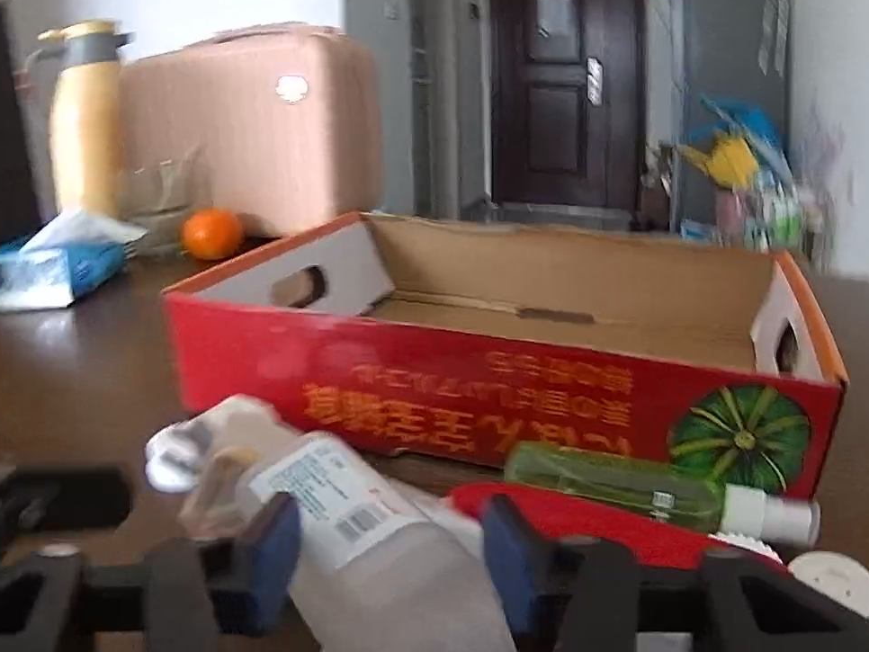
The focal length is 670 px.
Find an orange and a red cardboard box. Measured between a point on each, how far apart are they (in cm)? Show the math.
Orange: at (212, 236), depth ≈ 67.1 cm
Red cardboard box: at (458, 341), depth ≈ 27.5 cm
Offset in the image plane ≈ 24.4 cm
Depth offset = 67.1 - 27.5 = 39.6 cm
Total distance = √(offset in the image plane² + depth offset²) = √(24.4² + 39.6²) = 46.5 cm
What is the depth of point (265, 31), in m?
0.723
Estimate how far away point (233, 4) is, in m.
2.842
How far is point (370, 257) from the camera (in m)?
0.523
